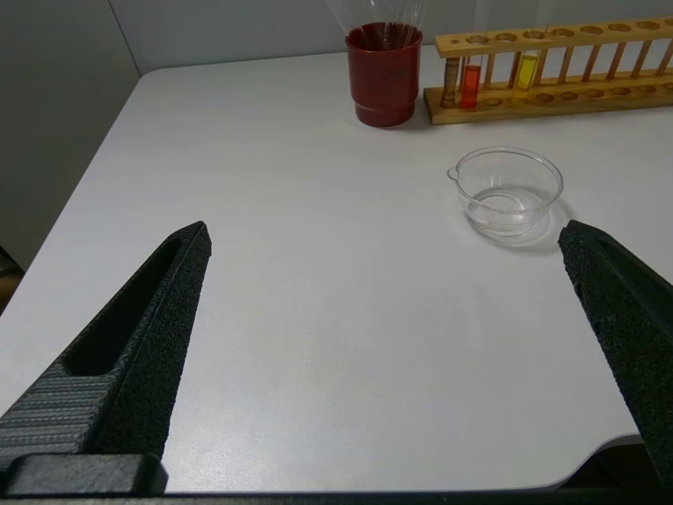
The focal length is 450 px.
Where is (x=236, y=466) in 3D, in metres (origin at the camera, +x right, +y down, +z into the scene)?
(-0.060, 0.129, 0.274)

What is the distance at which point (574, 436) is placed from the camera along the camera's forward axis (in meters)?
0.265

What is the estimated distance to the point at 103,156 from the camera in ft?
1.707

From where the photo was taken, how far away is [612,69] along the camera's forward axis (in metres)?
0.494

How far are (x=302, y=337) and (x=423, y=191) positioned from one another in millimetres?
188

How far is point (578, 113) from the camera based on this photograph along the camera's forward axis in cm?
49.2

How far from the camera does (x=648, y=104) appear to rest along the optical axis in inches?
19.07

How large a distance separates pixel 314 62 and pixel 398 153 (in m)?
0.244

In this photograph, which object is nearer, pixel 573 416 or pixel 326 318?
pixel 573 416

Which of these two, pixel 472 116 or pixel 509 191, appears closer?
pixel 509 191

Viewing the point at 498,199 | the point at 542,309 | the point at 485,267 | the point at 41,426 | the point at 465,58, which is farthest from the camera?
the point at 465,58

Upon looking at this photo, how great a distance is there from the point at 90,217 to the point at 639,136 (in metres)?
0.563

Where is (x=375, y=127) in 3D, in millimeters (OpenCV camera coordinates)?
(45, -142, 510)

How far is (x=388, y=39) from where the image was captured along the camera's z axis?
497 millimetres

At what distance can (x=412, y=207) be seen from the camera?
1.363 feet

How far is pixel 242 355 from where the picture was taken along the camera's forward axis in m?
0.327

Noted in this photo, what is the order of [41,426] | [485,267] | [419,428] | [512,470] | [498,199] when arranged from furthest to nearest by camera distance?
[498,199], [485,267], [419,428], [512,470], [41,426]

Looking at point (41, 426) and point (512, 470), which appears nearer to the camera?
point (41, 426)

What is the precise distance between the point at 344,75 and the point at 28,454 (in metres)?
0.596

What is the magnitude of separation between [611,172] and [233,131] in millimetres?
403

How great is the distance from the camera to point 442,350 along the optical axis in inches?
12.33

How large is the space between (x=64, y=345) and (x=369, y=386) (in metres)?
0.234

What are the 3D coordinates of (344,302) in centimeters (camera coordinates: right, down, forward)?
(0.7, 3.9, 35.0)
